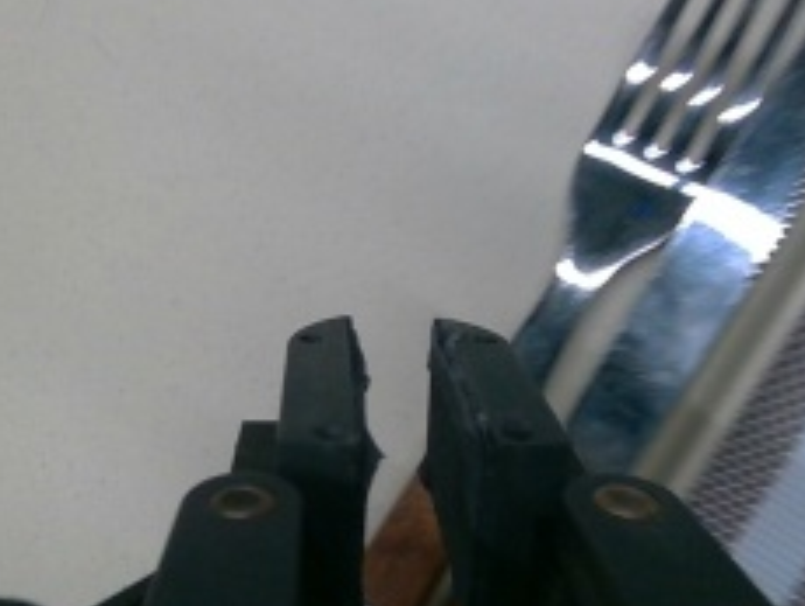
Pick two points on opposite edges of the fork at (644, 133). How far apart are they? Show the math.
Physical size ≈ 2.2 cm
Opposite edges: (605, 111), (708, 171)
Apparent size = √((708 - 605)² + (171 - 111)²) = 119 px
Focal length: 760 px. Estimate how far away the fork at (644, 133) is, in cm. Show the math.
Depth = focal length · physical size / apparent size = 760 · 2.2 / 119 = 14.1 cm
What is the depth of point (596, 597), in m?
0.063
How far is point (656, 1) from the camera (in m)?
0.148
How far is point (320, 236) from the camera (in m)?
0.157
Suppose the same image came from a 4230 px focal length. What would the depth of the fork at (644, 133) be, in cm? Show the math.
Depth = focal length · physical size / apparent size = 4230 · 2.2 / 119 = 78.2 cm
